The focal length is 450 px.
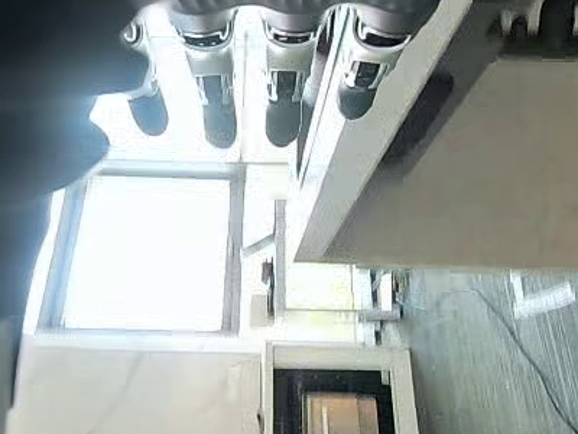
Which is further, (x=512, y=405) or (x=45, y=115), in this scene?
(x=512, y=405)

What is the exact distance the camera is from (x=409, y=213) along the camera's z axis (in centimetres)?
92.6

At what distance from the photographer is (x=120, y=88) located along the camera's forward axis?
66 millimetres

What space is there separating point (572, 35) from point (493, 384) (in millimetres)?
1146

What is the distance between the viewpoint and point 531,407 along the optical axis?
1.323m

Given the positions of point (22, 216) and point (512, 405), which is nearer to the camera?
point (22, 216)

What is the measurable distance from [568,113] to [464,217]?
0.357 meters

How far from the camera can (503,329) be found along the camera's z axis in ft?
4.799

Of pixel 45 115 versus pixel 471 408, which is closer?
pixel 45 115

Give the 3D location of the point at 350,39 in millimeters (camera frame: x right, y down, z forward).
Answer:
(20, -57, 146)

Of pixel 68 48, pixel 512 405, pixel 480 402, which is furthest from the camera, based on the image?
pixel 480 402

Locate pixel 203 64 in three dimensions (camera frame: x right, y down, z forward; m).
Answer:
(-0.026, -0.047, 0.135)

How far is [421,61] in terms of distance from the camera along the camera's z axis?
0.345 m

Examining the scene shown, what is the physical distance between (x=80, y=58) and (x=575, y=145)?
3.766ft

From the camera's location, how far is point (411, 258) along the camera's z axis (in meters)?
0.897

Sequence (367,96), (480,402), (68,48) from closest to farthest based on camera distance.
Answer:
(68,48), (367,96), (480,402)

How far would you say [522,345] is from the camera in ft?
4.484

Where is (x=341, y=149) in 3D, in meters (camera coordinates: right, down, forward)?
(0.054, -0.069, 0.467)

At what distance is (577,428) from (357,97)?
128.1 centimetres

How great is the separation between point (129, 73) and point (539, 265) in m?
0.989

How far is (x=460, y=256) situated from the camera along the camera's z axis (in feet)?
2.973

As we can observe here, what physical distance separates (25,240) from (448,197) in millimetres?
956

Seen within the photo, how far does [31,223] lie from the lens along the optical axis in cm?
5.8
